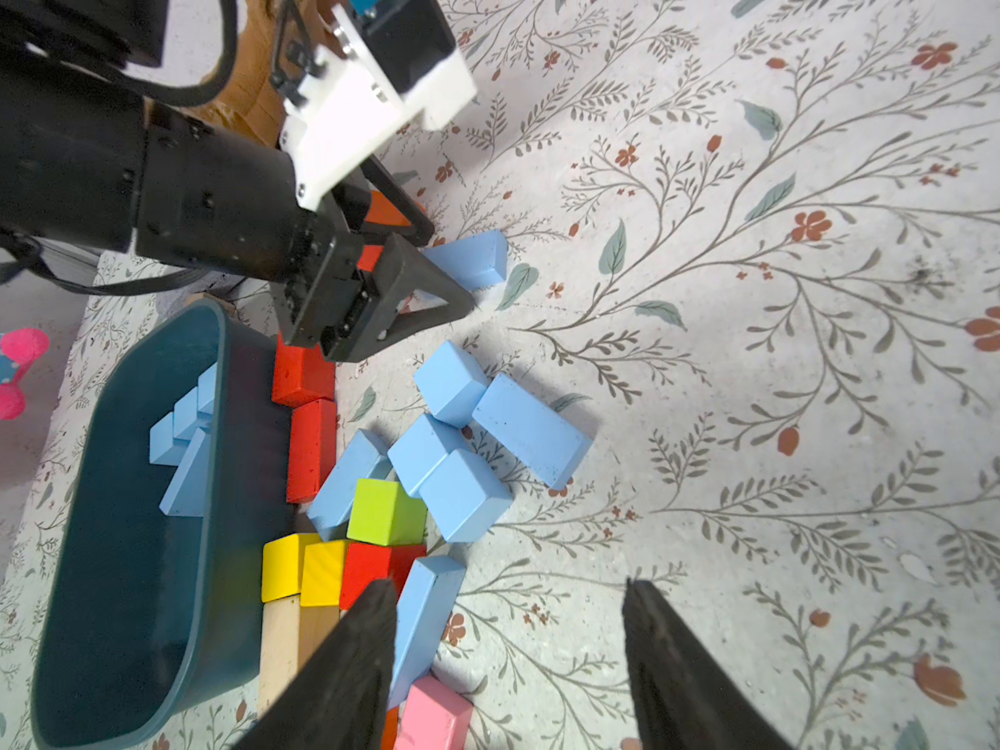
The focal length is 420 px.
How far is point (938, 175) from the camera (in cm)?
17.8
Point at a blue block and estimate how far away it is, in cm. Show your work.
Location: (512, 415)
Edges: (483, 397), (575, 467)
Size in pixels = sqrt((575 - 483)^2 + (467 - 397)^2) = 116 px
True size ≈ 6.1 cm
Distance from the camera = focal length * true size / size in pixels = 420 * 6.1 / 116 = 22.1 cm
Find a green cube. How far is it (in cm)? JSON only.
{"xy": [387, 519], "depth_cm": 21.9}
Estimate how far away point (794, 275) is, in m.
0.192
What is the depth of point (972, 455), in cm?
14.9
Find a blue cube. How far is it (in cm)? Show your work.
Location: (450, 379)
Edges: (427, 360), (474, 408)
Size in pixels = sqrt((474 - 427)^2 + (408 - 360)^2) = 67 px
True size ≈ 3.6 cm
Distance from the camera = focal length * true size / size in pixels = 420 * 3.6 / 67 = 22.6 cm
